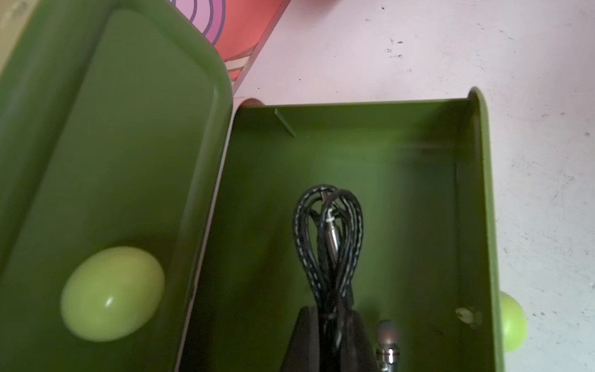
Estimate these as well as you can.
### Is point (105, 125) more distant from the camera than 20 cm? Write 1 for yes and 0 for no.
0

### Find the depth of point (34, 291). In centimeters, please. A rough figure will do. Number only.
8

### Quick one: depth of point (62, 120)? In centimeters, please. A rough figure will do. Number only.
9

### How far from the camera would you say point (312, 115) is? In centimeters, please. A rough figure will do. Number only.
18

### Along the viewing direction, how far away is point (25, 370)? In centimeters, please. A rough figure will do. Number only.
8

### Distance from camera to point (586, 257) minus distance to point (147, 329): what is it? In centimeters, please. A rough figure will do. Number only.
6

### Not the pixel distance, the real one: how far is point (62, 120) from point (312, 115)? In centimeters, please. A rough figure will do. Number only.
12

